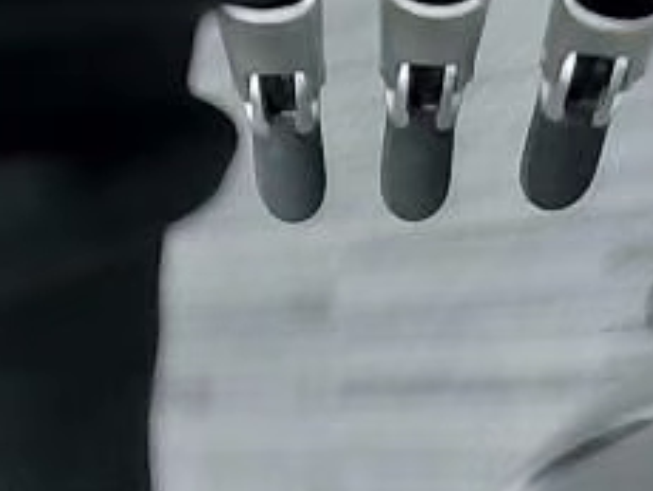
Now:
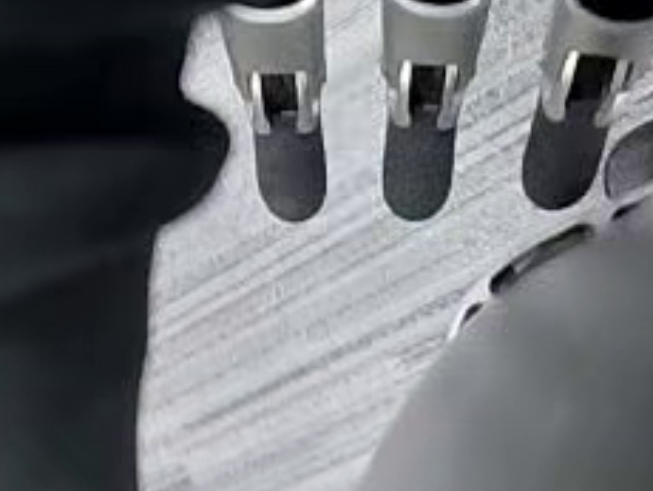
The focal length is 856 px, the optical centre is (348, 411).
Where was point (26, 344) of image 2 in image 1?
on the gripper
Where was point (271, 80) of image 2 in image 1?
on the gripper
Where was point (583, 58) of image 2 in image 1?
on the gripper
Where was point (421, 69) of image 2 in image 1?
on the gripper
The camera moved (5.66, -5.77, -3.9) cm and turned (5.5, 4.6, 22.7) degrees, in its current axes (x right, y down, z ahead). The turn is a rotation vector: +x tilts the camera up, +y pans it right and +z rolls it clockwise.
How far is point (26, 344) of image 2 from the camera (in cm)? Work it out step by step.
Match in image 1: it moves with the camera, so can't triangulate
Estimated depth ≈ 6.1 cm
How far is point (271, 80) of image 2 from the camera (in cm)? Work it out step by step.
Match in image 1: it moves with the camera, so can't triangulate
Estimated depth ≈ 14.6 cm
